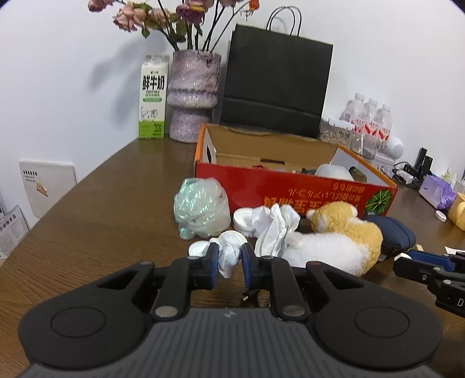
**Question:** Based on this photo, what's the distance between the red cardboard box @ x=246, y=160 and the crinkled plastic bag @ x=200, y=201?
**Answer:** 28.4 centimeters

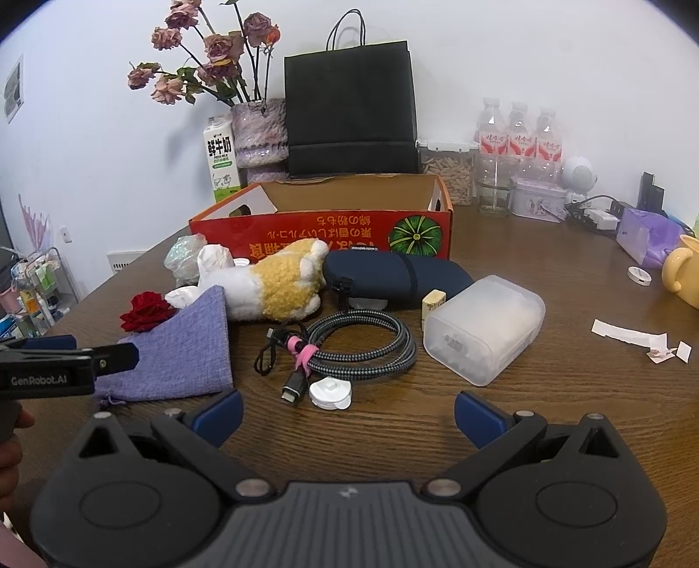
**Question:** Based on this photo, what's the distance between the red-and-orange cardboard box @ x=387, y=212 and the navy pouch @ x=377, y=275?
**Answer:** 9.7 centimeters

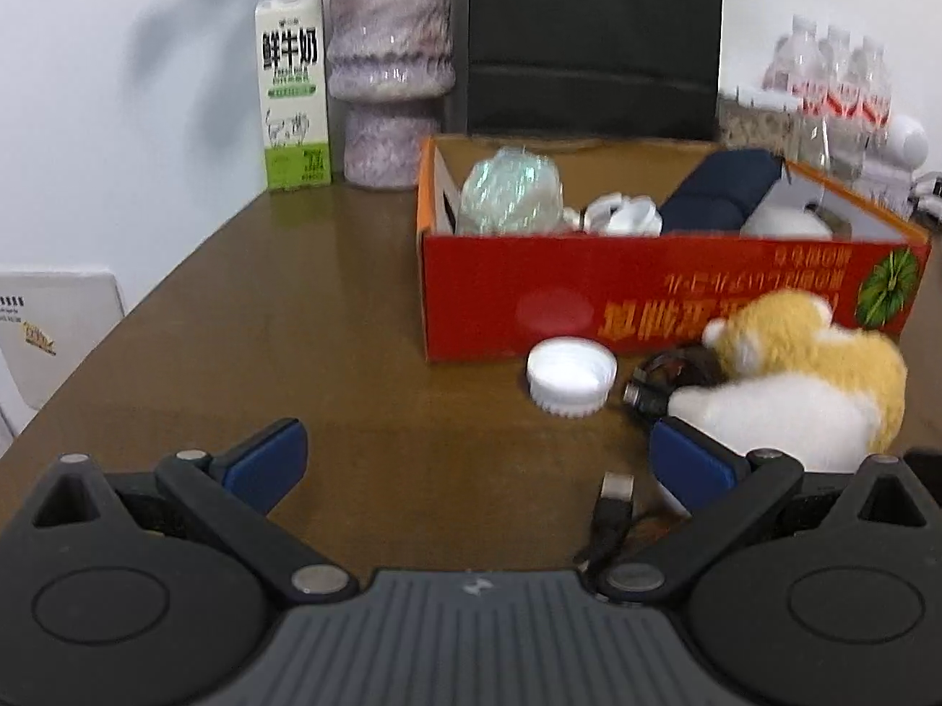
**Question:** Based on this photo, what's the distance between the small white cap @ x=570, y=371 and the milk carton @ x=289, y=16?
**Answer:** 47.1 centimeters

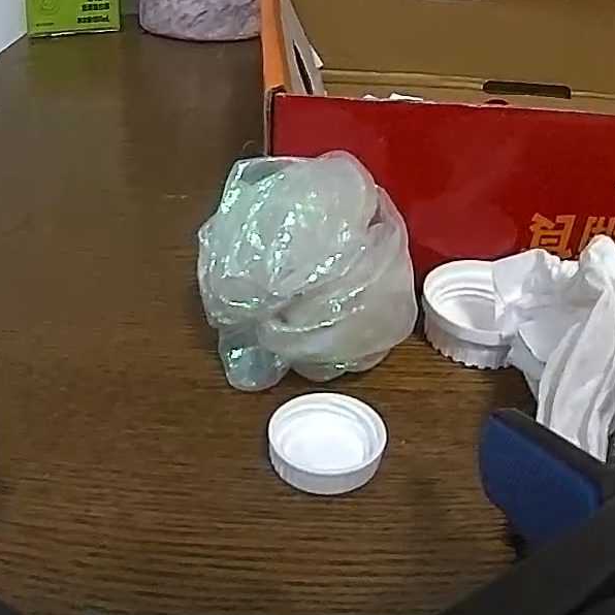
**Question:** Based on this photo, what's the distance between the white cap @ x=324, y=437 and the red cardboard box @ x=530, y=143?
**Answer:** 11.4 centimeters

